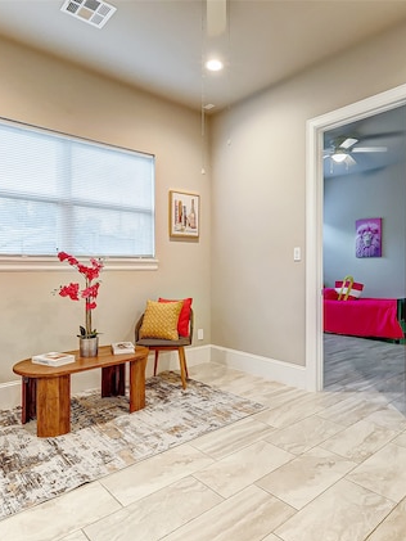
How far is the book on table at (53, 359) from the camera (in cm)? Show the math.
Edges: (31, 359), (75, 359)
Real size ≈ 31.8 cm
Size in pixels = 75 - 31 = 44 px
Focal length ≈ 360 px
Distance = focal length * real size / size in pixels = 360 * 31.8 / 44 = 260.2 cm
